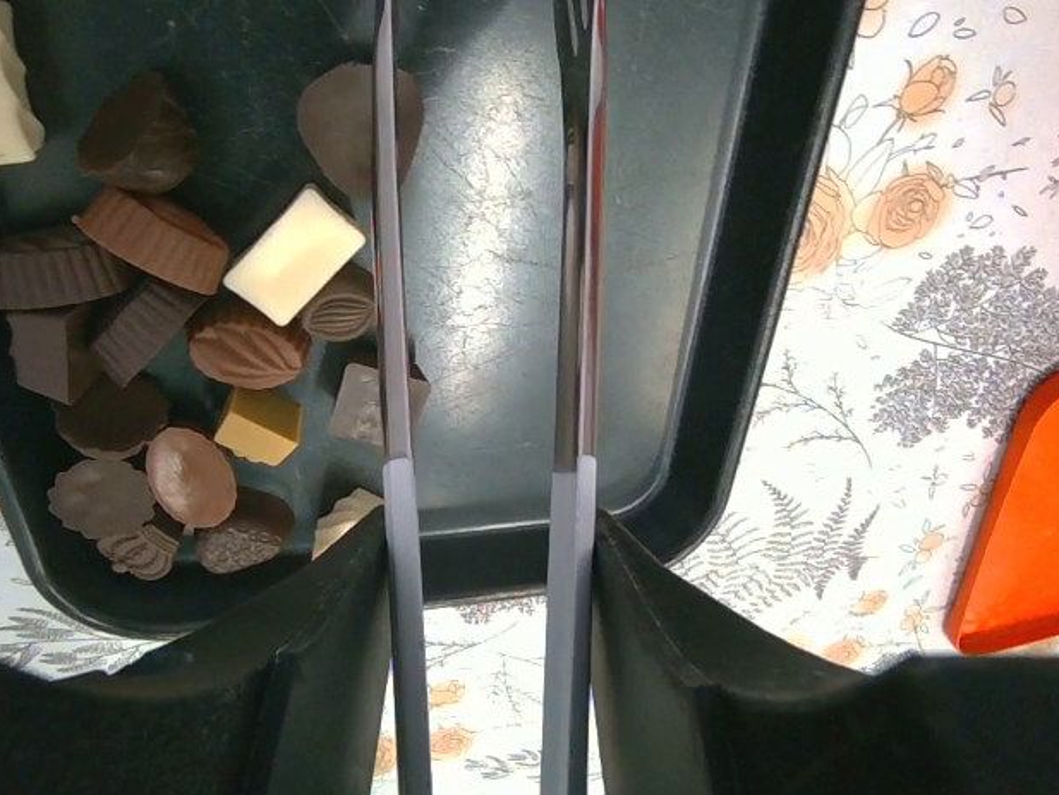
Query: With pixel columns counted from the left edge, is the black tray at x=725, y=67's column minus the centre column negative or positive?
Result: Positive
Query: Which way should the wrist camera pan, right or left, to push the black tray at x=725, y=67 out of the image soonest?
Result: Left
